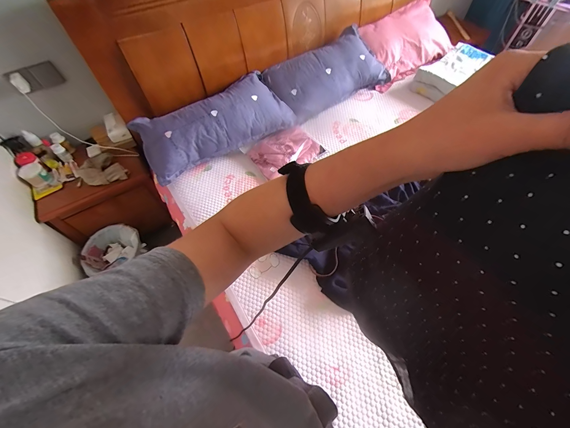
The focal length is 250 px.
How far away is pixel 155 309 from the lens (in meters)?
0.197

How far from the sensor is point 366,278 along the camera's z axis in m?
0.355

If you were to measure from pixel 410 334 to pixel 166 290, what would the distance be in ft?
0.916

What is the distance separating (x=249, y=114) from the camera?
44.33 inches

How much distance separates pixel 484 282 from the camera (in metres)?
0.181

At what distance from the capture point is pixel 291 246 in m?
0.871

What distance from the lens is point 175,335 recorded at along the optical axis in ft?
0.699

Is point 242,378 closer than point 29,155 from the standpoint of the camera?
Yes

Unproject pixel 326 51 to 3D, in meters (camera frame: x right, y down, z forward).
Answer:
(0.219, -0.860, 1.329)

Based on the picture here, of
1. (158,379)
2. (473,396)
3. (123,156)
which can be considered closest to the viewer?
(158,379)

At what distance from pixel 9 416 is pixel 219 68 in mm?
1394

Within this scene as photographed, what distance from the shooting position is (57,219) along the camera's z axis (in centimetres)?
114.4

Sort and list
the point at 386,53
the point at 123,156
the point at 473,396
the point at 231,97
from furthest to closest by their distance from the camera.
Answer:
1. the point at 386,53
2. the point at 123,156
3. the point at 231,97
4. the point at 473,396

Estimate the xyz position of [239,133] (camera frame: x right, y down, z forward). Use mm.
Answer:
(-209, -365, 1142)

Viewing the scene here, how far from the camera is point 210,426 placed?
0.181 meters

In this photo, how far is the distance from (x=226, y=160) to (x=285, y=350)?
2.732ft

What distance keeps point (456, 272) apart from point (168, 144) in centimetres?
108.5

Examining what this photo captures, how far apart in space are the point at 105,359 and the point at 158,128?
1131 mm

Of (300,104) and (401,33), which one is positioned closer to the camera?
(300,104)

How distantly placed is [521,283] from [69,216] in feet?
5.008

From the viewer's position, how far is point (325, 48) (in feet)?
4.372

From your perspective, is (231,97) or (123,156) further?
(123,156)

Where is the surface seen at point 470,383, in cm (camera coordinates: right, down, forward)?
(18.2, 16.6, 24.6)
